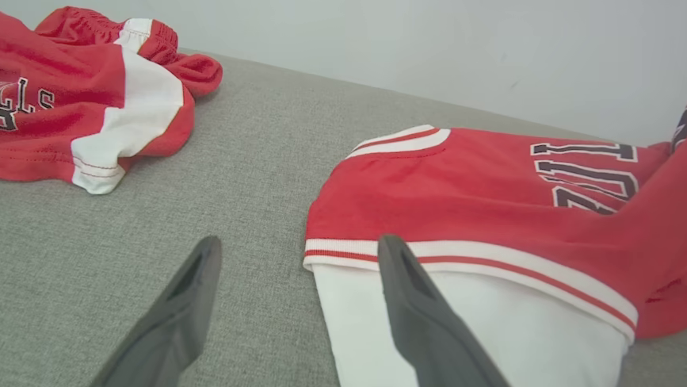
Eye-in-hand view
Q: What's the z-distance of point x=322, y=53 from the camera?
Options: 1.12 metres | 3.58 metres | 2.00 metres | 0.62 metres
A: 0.62 metres
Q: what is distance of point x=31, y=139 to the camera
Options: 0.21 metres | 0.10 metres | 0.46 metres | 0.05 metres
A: 0.21 metres
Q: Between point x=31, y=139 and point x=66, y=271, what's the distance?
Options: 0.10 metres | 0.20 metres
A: 0.10 metres
